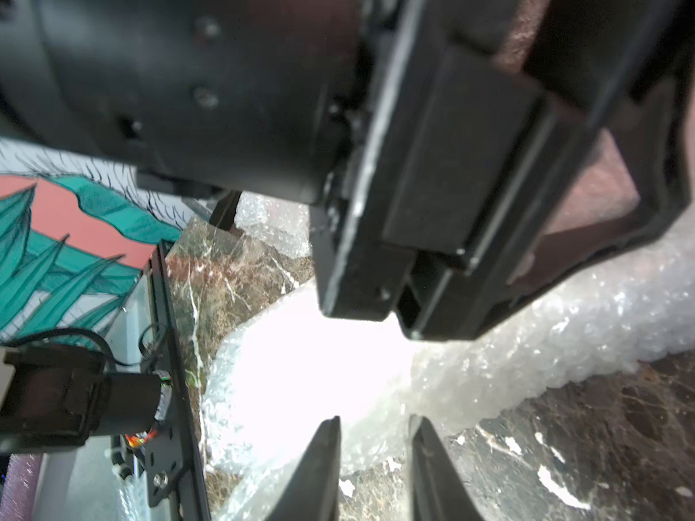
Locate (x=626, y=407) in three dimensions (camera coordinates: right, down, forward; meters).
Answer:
(0.124, 0.061, 0.118)

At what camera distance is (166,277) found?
1.603 feet

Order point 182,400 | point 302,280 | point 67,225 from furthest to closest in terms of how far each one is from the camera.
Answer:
point 67,225, point 182,400, point 302,280

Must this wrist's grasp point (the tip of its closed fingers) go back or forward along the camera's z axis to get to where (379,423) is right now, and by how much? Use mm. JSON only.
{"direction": "forward", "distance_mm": 25}

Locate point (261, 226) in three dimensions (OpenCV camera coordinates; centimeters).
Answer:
(-8.0, -2.9, 28.5)

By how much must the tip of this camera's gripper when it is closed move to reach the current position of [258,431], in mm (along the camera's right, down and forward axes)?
(-49, 21, 44)

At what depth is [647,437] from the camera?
111 mm

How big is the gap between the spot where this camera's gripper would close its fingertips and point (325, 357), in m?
0.040

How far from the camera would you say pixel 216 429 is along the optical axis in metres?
0.151

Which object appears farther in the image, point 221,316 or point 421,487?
point 221,316

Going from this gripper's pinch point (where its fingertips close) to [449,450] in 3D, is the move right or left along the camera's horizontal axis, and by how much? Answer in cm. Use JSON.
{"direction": "right", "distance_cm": 5.0}

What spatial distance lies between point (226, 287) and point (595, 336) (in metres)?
0.359

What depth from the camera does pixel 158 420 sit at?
1.114ft

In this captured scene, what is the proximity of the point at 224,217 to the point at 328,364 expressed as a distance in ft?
1.083

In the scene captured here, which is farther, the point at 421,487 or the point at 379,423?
the point at 379,423

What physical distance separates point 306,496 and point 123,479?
0.436m

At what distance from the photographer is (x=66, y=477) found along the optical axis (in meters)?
0.474

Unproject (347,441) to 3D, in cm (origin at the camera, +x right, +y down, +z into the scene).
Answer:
(0.1, 7.1, 12.2)

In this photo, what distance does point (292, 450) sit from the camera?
130mm

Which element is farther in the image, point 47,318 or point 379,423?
point 47,318

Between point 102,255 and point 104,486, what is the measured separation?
0.319 metres

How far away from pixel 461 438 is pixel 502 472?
0.024 m

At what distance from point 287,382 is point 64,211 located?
1.740 feet

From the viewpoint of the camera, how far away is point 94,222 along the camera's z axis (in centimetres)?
49.4

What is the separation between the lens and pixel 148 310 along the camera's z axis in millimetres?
484

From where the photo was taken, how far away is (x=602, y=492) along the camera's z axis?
115mm

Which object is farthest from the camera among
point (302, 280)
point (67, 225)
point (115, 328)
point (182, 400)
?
point (115, 328)
